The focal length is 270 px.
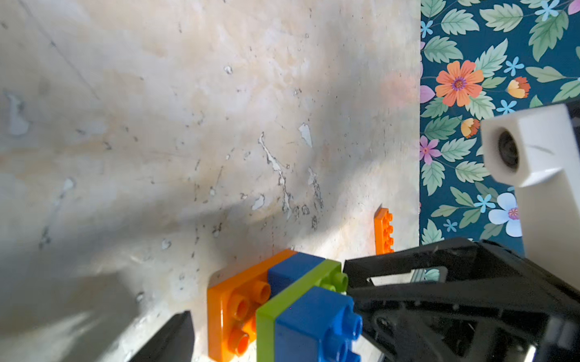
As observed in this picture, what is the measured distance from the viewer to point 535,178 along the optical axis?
0.11m

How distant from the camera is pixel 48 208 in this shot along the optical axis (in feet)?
0.26

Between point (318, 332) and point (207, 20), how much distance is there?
0.13 meters

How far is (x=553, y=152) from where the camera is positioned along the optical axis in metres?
0.10

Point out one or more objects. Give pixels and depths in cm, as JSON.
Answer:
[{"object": "block", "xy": [302, 331], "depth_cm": 10.1}]

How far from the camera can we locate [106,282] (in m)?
0.09

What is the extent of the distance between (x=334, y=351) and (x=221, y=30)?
0.443 ft

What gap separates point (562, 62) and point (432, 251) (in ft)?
1.93

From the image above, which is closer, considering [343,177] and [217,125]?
[217,125]

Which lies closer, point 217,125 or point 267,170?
point 217,125

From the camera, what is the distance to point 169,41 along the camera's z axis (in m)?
0.11

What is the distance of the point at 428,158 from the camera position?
65.6cm

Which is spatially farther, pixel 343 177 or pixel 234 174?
pixel 343 177

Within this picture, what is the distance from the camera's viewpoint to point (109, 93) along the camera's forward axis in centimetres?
9.1

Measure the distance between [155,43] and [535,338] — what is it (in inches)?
7.16

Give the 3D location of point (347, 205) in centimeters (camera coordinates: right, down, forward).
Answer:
(5.5, 2.2, 26.0)

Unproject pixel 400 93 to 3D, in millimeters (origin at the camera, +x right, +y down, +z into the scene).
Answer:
(173, -130, 418)

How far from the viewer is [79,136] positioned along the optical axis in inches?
3.36
